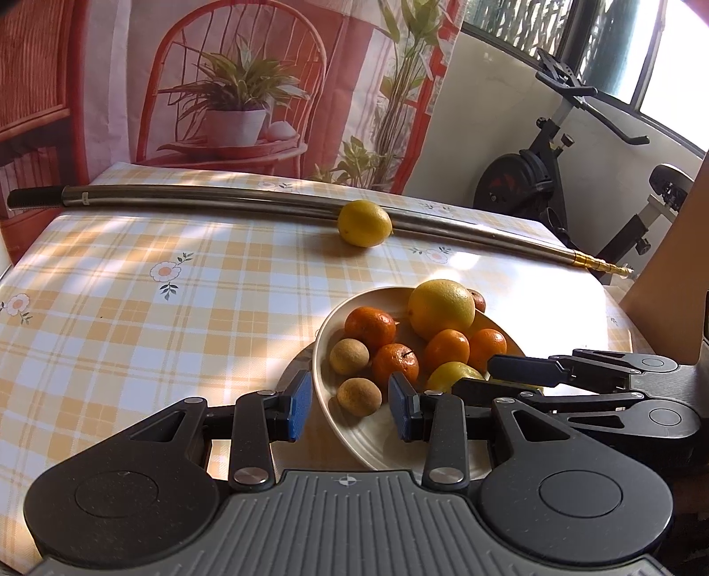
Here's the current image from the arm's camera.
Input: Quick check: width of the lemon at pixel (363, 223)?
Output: around 6.2 cm
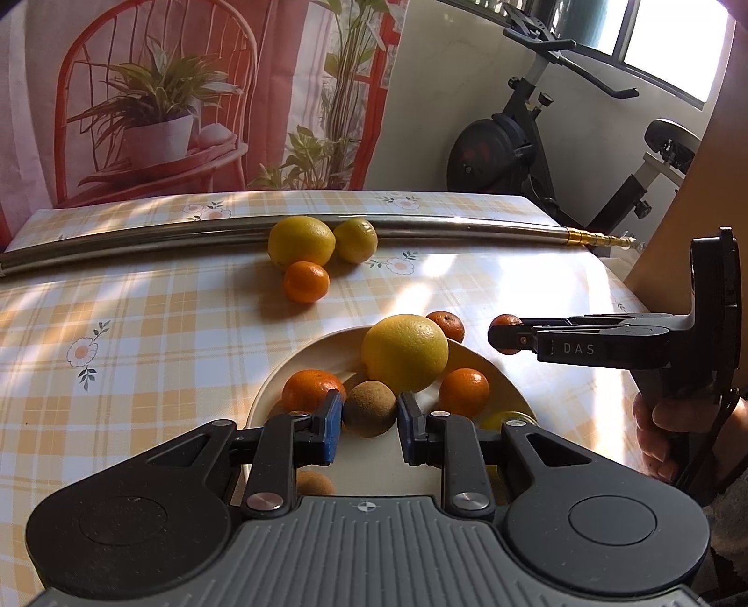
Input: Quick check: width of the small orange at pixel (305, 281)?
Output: around 3.9 cm
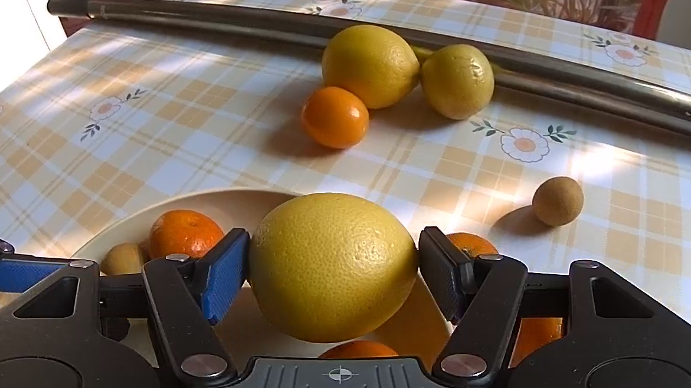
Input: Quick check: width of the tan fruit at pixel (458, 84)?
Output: around 4.5 cm
